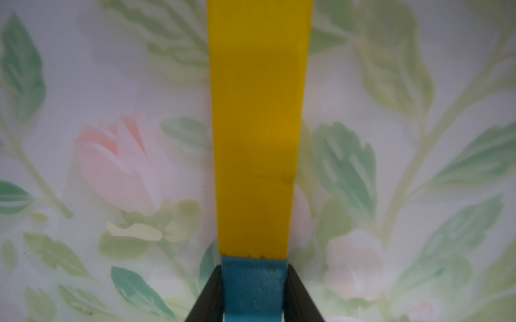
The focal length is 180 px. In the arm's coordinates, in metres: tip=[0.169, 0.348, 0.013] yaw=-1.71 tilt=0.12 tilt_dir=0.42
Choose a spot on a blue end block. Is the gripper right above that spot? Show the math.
Blue end block: at (253, 281)
Spot straight below the gripper: (255, 267)
Error right in the image ≈ 0.000 m
Error up in the image ≈ 0.008 m (measured in the arm's xy plane; from this camera angle, the point appears below the landing spot)
Image right, in the arm's axes = (cos(yaw), sin(yaw)) = (cos(-1.71), sin(-1.71)) = (-0.139, -0.990)
Image up, in the arm's axes = (-sin(yaw), cos(yaw)) = (0.990, -0.139)
Move = error right * image right + error up * image up = 0.000 * (-0.139, -0.990) + 0.008 * (0.990, -0.139) = (0.008, -0.001) m
Target = tip + move = (0.169, 0.348) + (0.008, -0.001) = (0.177, 0.347) m
Distance to move = sqrt(0.008^2 + (-0.001)^2) = 0.008 m
Lined up (within 0.02 m)? 0.008 < 0.02, so yes
